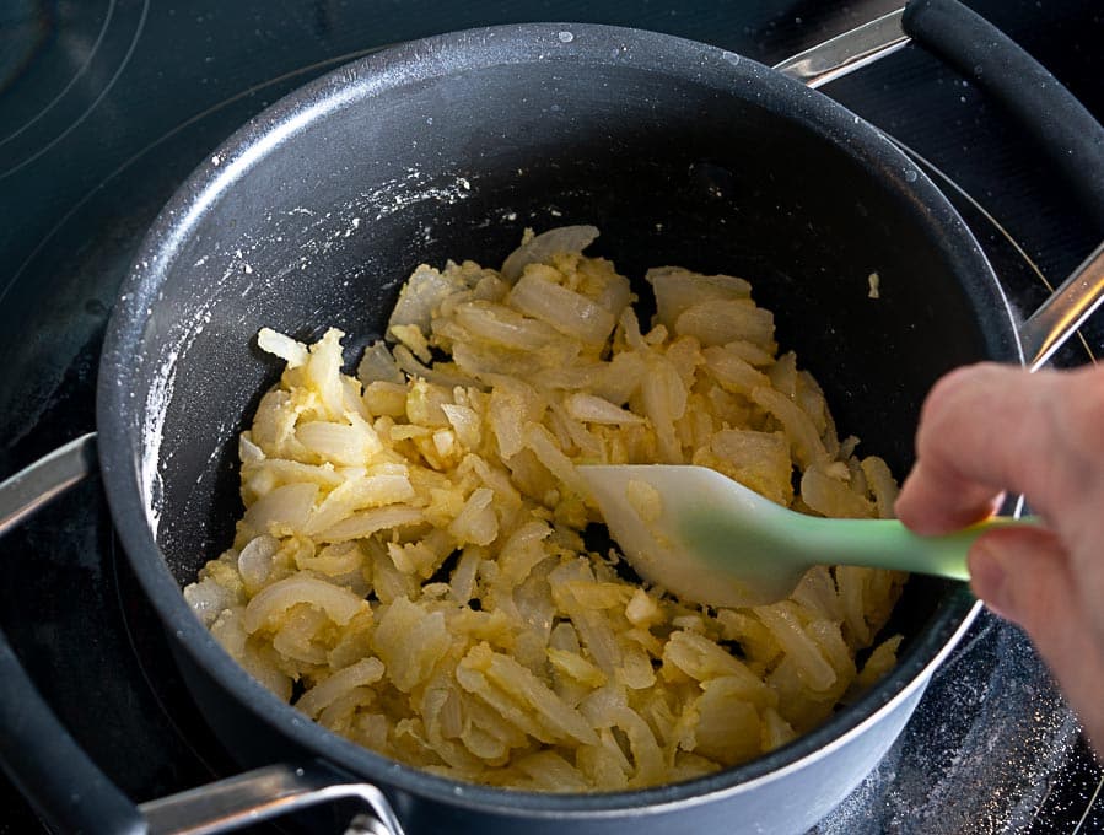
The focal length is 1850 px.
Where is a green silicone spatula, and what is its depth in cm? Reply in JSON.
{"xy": [752, 534], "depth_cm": 45.0}
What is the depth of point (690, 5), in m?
0.57
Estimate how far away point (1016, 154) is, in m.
0.55
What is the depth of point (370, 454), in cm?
50.1
